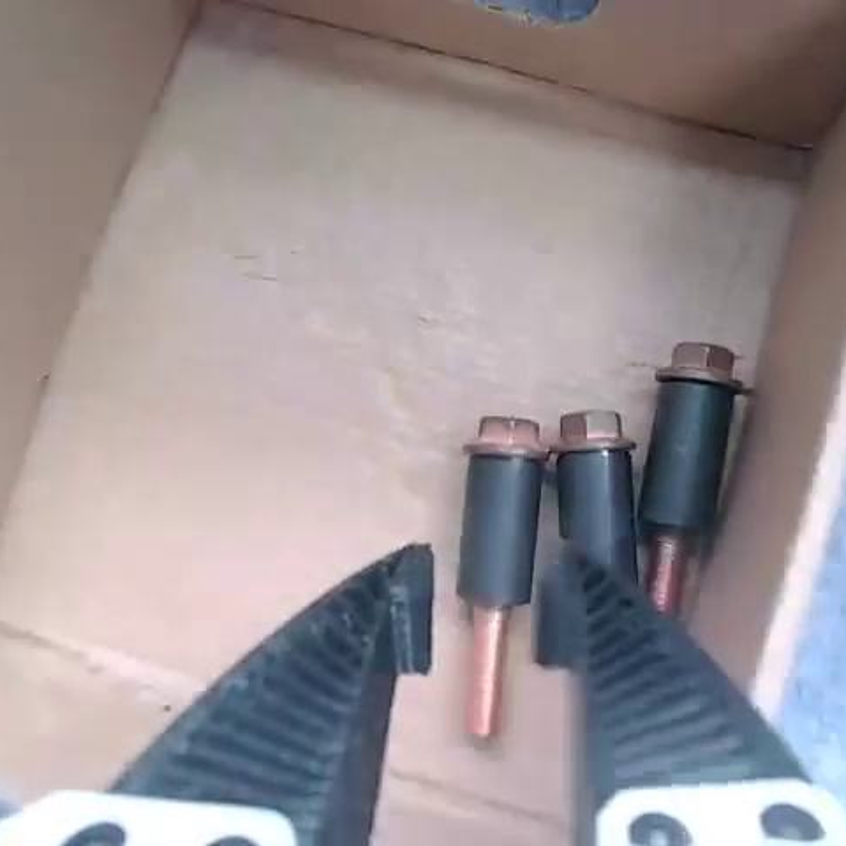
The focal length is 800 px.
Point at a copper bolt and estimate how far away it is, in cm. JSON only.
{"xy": [489, 621], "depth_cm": 18.8}
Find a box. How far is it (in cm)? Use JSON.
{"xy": [386, 221], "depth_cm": 21.5}
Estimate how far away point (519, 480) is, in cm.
18.6
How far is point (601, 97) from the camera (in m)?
0.213
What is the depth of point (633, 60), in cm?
19.4
